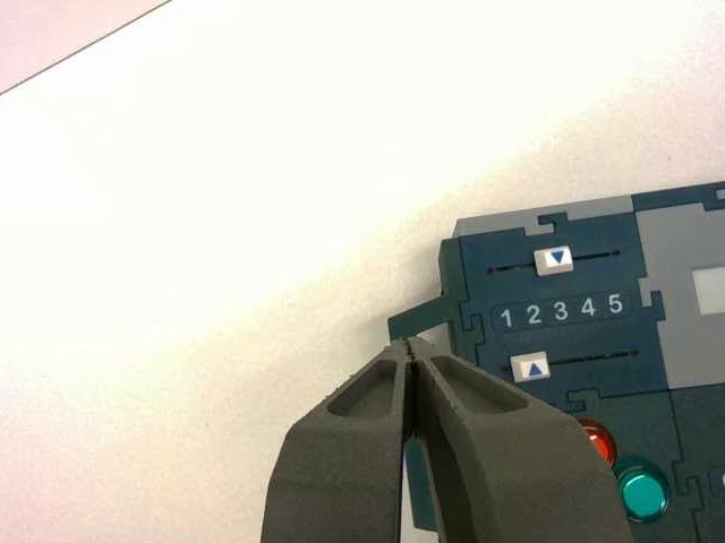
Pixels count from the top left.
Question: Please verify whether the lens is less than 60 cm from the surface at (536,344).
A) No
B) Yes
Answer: B

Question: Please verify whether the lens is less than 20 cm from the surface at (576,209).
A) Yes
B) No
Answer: B

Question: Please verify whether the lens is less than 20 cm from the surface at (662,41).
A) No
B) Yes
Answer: A

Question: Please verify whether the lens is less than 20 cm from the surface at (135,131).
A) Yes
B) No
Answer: B

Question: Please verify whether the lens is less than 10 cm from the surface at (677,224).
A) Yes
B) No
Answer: B

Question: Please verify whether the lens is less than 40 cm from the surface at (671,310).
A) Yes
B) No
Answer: A

